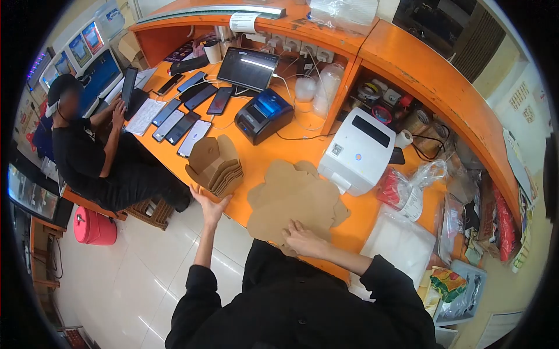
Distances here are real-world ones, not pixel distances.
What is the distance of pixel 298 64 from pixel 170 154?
2.146 feet

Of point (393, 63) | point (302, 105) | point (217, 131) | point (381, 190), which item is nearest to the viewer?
point (393, 63)

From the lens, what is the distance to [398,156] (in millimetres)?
659

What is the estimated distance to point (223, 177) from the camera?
0.39 meters

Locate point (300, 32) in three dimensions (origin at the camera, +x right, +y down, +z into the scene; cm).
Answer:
(3.6, -32.5, 30.6)

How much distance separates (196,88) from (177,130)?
268 mm

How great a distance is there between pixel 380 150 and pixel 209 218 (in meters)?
0.51

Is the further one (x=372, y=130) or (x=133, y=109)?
(x=133, y=109)

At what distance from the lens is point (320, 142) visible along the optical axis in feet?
2.15

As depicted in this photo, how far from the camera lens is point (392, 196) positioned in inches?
20.28

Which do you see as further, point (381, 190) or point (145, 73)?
point (145, 73)

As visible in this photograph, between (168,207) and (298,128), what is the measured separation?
4.072 ft

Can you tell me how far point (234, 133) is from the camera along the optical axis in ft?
2.05

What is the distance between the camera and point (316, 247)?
1.230 feet

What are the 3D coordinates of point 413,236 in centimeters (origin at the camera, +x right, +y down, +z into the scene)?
(43.8, 20.4, 46.9)

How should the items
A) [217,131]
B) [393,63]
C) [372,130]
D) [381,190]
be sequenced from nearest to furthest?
[393,63], [372,130], [381,190], [217,131]

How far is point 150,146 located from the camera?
59.3cm

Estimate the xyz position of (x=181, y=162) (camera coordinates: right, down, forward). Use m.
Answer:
(-0.375, -0.054, 0.575)

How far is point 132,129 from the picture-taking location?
2.003ft

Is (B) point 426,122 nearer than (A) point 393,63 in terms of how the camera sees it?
No

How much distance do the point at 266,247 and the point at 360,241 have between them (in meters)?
0.30

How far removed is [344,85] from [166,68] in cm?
111.1

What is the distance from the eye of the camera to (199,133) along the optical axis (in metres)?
0.62
